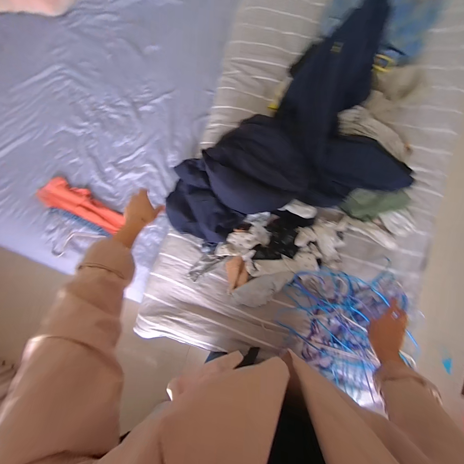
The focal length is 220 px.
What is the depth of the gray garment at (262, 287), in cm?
69.5
